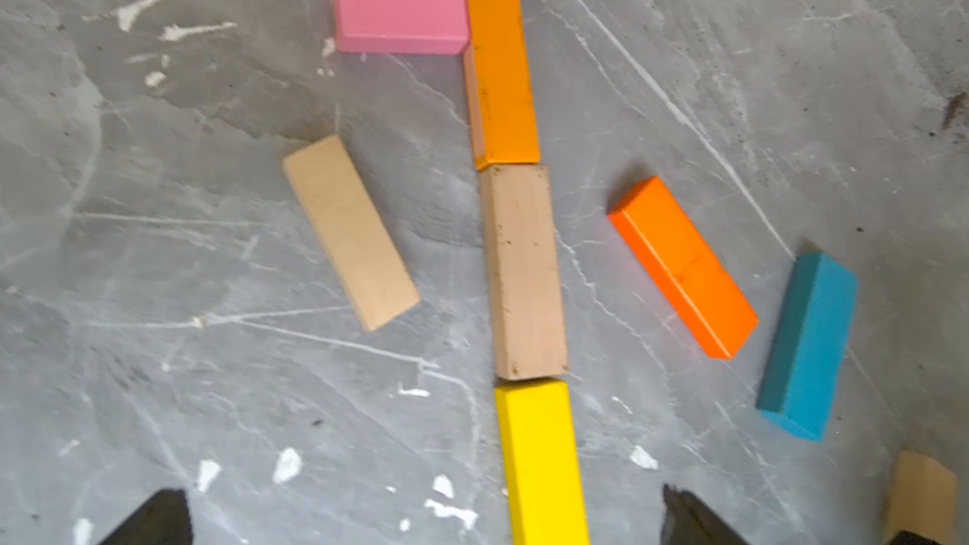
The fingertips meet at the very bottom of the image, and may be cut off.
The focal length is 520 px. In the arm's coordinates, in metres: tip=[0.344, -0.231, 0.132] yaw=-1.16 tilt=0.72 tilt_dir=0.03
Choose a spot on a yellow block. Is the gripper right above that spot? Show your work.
Yellow block: pixel (547, 505)
Where the gripper would land: (324, 418)
Gap right in the picture ~ 0.091 m
Gap up in the picture ~ -0.034 m
Picture right, in the arm's axes = (cos(yaw), sin(yaw)) = (cos(-1.16), sin(-1.16)) = (0.399, -0.917)
Picture up, in the arm's axes = (-sin(yaw), cos(yaw)) = (0.917, 0.399)
Move = gap right * picture right + gap up * picture up = 0.091 * (0.399, -0.917) + (-0.034) * (0.917, 0.399) = (0.005, -0.097) m
Goal = tip + move = (0.344, -0.231) + (0.005, -0.097) = (0.349, -0.328) m
Length of the move = sqrt(0.005**2 + (-0.097)**2) = 0.097 m
Lined up (within 0.02 m)? 0.097 >= 0.02, so no
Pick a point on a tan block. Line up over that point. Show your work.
Tan block: pixel (524, 271)
Where the gripper would land: (324, 418)
Gap right in the picture ~ 0.085 m
Gap up in the picture ~ 0.057 m
Picture right, in the arm's axes = (cos(yaw), sin(yaw)) = (cos(-1.16), sin(-1.16)) = (0.399, -0.917)
Picture up, in the arm's axes = (-sin(yaw), cos(yaw)) = (0.917, 0.399)
Move = gap right * picture right + gap up * picture up = 0.085 * (0.399, -0.917) + 0.057 * (0.917, 0.399) = (0.086, -0.055) m
Goal = tip + move = (0.344, -0.231) + (0.086, -0.055) = (0.430, -0.286) m
Length of the move = sqrt(0.086**2 + (-0.055)**2) = 0.102 m
Lined up to begin with (within 0.02 m)? 0.102 >= 0.02, so no
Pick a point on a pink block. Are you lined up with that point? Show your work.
Pink block: pixel (400, 13)
Where the gripper would land: (324, 418)
Gap right in the picture ~ 0.027 m
Gap up in the picture ~ 0.165 m
Picture right, in the arm's axes = (cos(yaw), sin(yaw)) = (cos(-1.16), sin(-1.16)) = (0.399, -0.917)
Picture up, in the arm's axes = (-sin(yaw), cos(yaw)) = (0.917, 0.399)
Move = gap right * picture right + gap up * picture up = 0.027 * (0.399, -0.917) + 0.165 * (0.917, 0.399) = (0.162, 0.041) m
Goal = tip + move = (0.344, -0.231) + (0.162, 0.041) = (0.506, -0.190) m
Length of the move = sqrt(0.162**2 + 0.041**2) = 0.167 m
Lined up (within 0.02 m)? 0.167 >= 0.02, so no
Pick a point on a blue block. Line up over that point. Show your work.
Blue block: pixel (809, 344)
Where the gripper would land: (324, 418)
Gap right in the picture ~ 0.248 m
Gap up in the picture ~ 0.025 m
Picture right, in the arm's axes = (cos(yaw), sin(yaw)) = (cos(-1.16), sin(-1.16)) = (0.399, -0.917)
Picture up, in the arm's axes = (-sin(yaw), cos(yaw)) = (0.917, 0.399)
Move = gap right * picture right + gap up * picture up = 0.248 * (0.399, -0.917) + 0.025 * (0.917, 0.399) = (0.122, -0.217) m
Goal = tip + move = (0.344, -0.231) + (0.122, -0.217) = (0.466, -0.448) m
Length of the move = sqrt(0.122**2 + (-0.217)**2) = 0.249 m
Lined up to begin with (within 0.02 m)? 0.249 >= 0.02, so no
